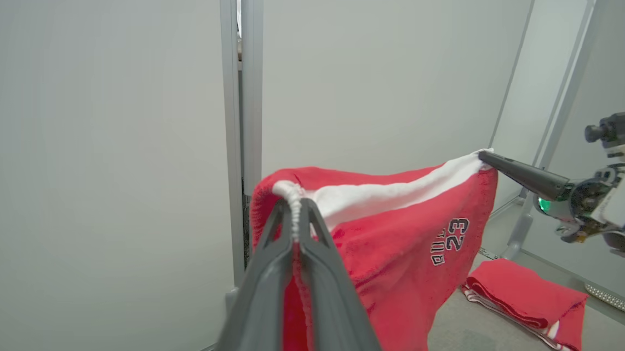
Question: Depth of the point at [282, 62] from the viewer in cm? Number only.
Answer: 55.7

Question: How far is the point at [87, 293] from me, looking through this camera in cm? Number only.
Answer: 43.4

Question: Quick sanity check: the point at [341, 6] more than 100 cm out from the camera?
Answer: nope

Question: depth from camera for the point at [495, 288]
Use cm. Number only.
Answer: 46.6

